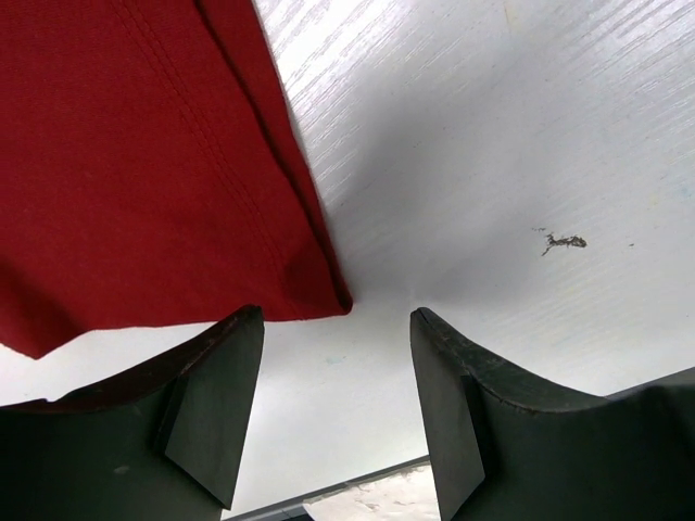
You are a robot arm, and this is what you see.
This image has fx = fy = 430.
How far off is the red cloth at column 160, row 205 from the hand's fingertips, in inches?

3.0 inches

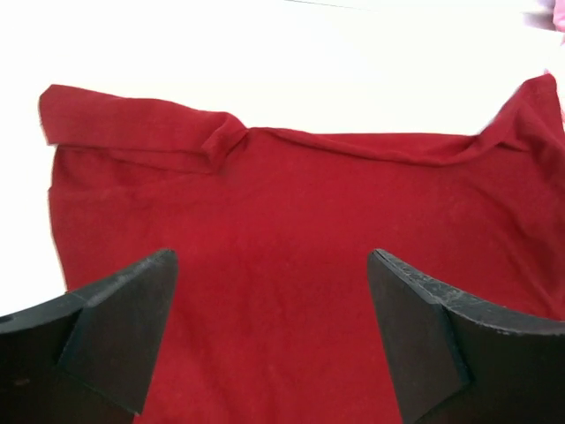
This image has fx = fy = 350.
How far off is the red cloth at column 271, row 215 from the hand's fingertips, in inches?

7.3 inches

